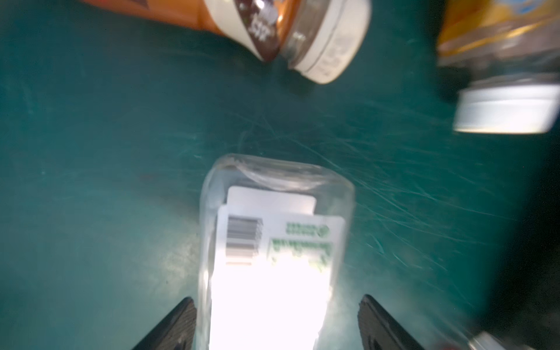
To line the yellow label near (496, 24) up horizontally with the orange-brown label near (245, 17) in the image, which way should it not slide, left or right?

Right

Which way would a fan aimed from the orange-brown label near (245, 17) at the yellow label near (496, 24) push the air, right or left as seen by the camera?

Right

